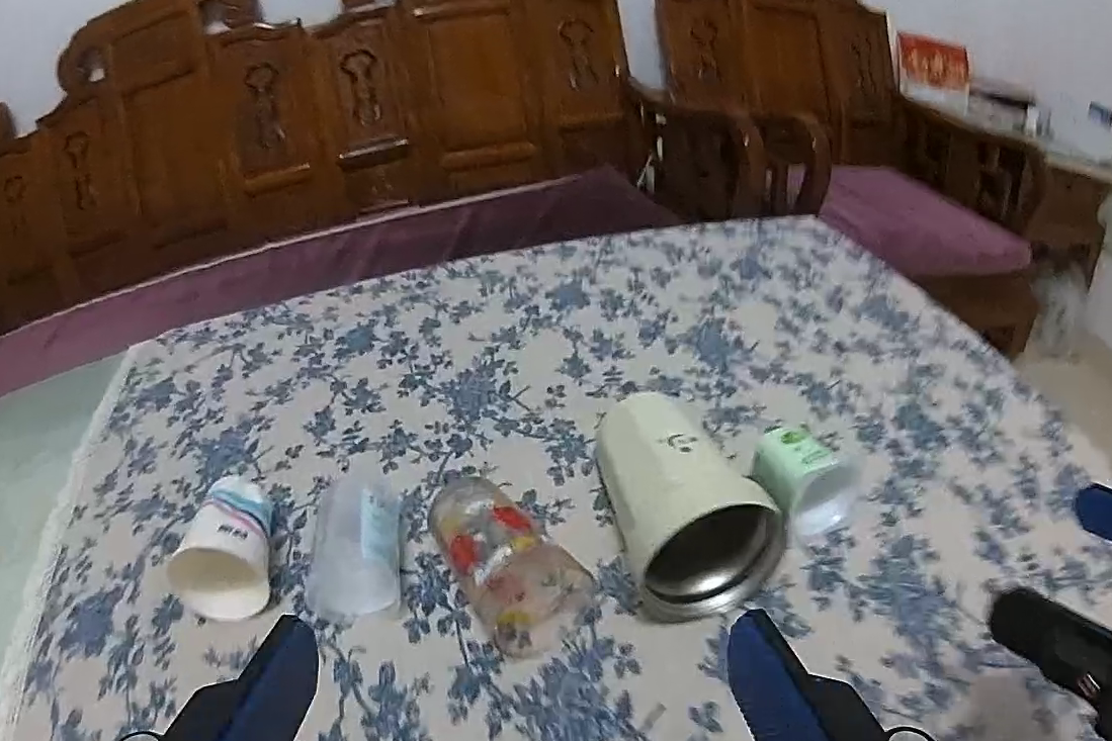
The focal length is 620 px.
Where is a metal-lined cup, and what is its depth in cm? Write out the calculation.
Position in the image: (689, 552)
Edges: (660, 394), (726, 610)
Span in pixels = √((726 - 660)² + (610 - 394)²) = 226 px
Actual span ≈ 14.4 cm
Depth = focal length × actual span / span in pixels = 620 × 14.4 / 226 = 39.5 cm
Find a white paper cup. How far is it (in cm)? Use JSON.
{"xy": [218, 570], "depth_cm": 36.1}
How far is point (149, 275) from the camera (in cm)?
123.6
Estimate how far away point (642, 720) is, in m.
0.31
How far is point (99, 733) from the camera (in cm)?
31.4
